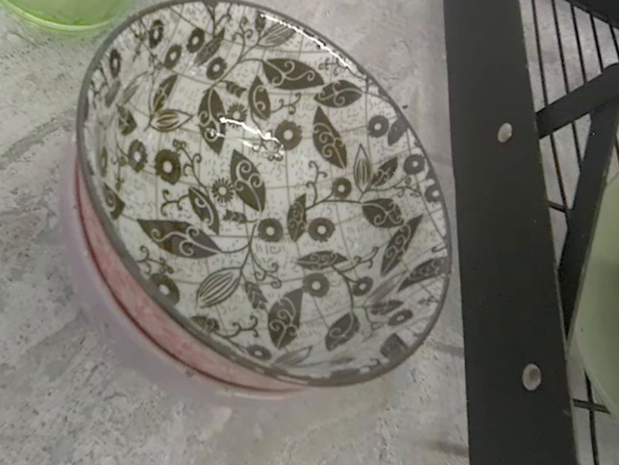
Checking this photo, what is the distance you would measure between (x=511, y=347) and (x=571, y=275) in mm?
33

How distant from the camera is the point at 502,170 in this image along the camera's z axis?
268mm

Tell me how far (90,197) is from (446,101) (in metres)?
0.25

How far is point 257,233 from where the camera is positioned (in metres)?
0.23

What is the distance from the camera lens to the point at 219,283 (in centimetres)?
21.0

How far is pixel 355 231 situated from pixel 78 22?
0.13m

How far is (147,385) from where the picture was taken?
0.23m

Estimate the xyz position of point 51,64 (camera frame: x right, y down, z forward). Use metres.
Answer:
(-0.101, -0.062, 0.244)

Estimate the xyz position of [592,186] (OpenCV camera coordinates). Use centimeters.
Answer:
(10.2, -1.7, 23.4)

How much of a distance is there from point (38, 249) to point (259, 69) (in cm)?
9.5

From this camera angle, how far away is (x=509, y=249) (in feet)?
0.84

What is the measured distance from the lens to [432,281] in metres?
0.20

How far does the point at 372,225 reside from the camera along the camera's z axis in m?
0.23

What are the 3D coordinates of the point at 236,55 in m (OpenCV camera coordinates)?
(-0.025, -0.057, 0.213)

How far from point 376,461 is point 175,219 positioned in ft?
0.40

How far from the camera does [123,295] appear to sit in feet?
0.52

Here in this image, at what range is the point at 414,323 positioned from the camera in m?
0.18
